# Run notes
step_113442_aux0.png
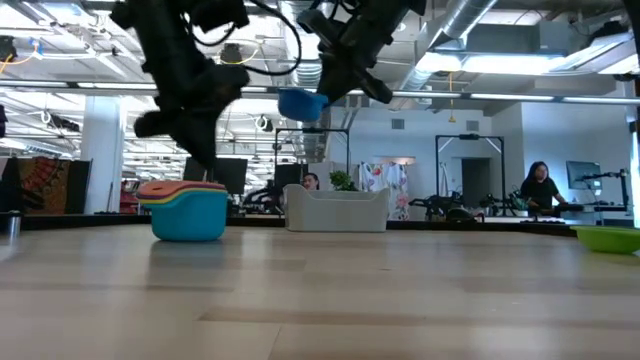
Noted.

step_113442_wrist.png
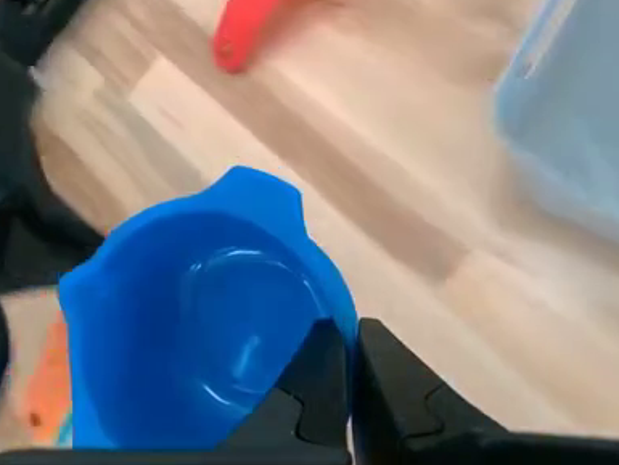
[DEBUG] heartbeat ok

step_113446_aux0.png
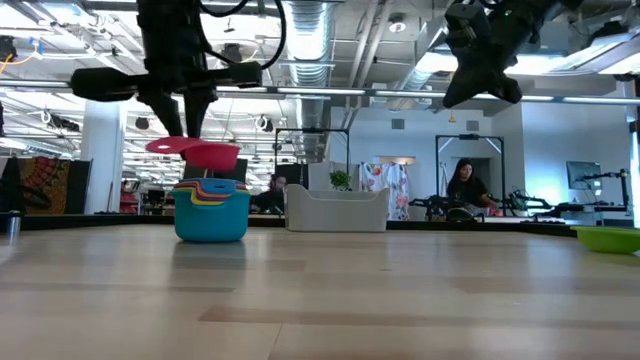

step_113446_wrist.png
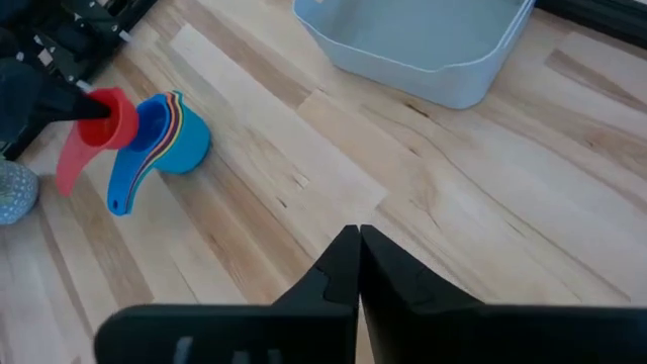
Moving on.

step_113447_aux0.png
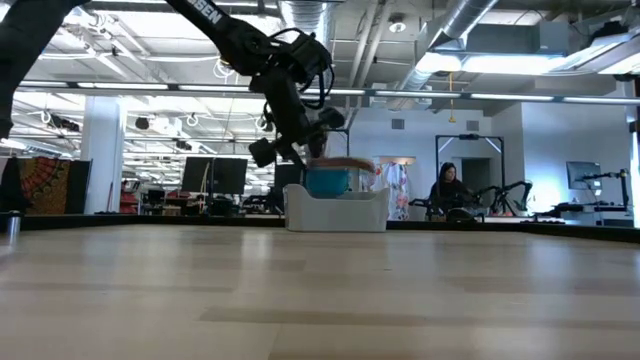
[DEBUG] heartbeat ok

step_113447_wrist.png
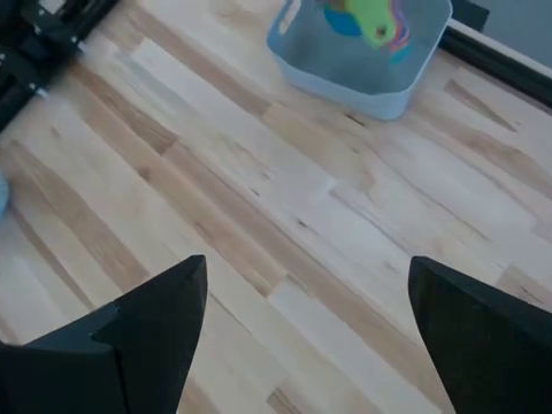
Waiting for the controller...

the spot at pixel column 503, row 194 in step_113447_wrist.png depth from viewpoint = 0.44 m
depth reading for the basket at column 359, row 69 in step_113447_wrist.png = 0.52 m
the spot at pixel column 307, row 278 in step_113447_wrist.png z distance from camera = 0.47 m
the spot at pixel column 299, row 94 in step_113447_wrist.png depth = 0.53 m
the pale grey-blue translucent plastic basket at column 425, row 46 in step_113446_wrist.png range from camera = 0.34 m
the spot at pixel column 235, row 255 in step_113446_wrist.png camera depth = 0.35 m
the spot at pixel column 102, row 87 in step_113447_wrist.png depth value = 0.62 m
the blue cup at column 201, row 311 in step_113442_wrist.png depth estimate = 0.13 m
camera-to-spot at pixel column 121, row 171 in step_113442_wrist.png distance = 0.38 m
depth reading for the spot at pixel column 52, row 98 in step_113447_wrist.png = 0.65 m
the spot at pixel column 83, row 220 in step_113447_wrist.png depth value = 0.57 m
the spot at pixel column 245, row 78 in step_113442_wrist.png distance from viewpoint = 0.37 m
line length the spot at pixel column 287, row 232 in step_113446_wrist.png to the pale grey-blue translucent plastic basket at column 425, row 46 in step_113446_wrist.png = 0.24 m
